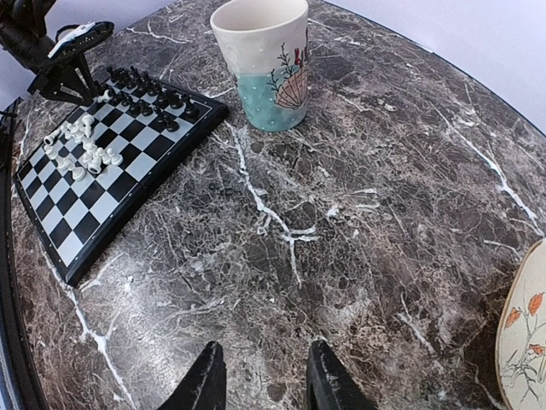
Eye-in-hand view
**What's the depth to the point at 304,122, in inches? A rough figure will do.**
13 inches

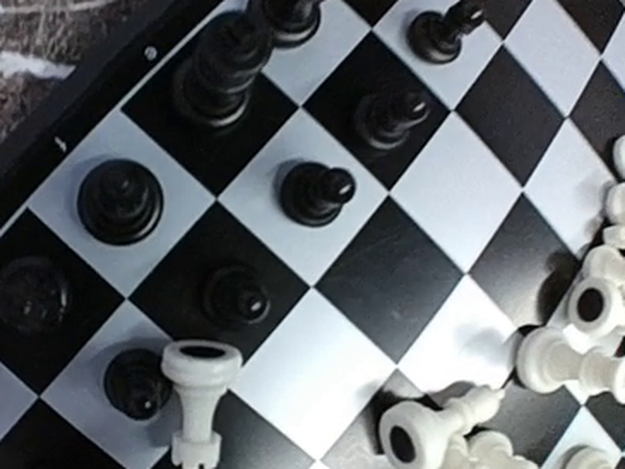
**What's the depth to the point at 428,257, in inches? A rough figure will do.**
6 inches

